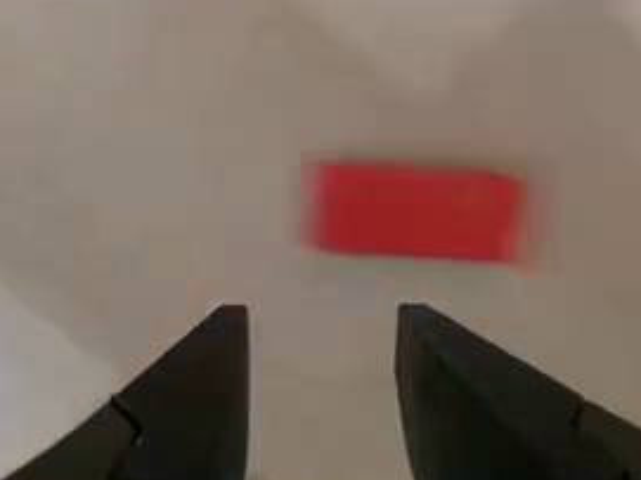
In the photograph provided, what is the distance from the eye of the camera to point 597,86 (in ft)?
0.566

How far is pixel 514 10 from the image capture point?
0.164 meters

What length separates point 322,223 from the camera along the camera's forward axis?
0.583 ft

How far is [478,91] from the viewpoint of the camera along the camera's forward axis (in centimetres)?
17.0

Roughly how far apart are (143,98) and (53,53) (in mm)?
21

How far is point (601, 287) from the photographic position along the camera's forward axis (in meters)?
0.192

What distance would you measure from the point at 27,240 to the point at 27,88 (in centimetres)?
3.5

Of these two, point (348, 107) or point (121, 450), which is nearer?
point (121, 450)

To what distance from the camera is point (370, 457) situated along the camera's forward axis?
204 millimetres

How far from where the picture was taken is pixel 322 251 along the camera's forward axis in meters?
0.181

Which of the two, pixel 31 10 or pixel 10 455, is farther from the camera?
pixel 10 455

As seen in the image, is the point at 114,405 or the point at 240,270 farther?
the point at 240,270

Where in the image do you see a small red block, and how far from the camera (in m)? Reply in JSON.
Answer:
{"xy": [417, 209], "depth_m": 0.178}

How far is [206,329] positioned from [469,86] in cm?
9.9

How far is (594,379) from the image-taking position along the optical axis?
0.201 metres

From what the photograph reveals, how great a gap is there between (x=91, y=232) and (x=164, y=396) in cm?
10.6

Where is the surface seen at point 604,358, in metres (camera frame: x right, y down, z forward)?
(0.071, 0.029, 0.199)

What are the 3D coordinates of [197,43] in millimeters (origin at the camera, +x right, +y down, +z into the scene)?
(-26, -42, 160)
